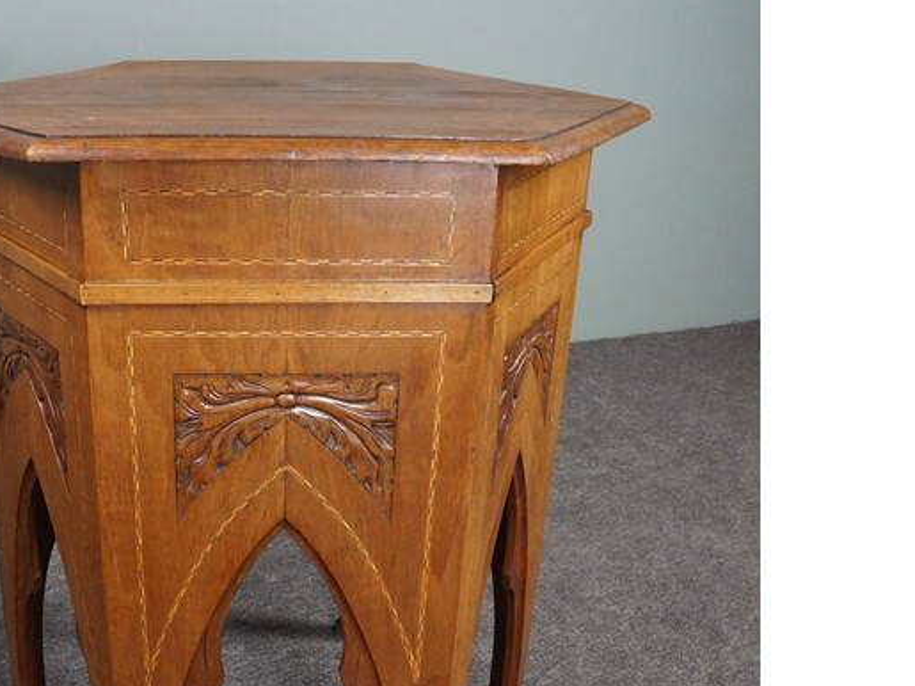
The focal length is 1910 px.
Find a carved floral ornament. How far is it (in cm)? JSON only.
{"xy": [290, 400], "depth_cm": 167.8}
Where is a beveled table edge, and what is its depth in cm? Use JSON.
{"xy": [267, 146], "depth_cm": 157.3}
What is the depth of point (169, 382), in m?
1.660
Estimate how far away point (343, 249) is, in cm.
161.9
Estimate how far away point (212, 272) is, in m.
1.619
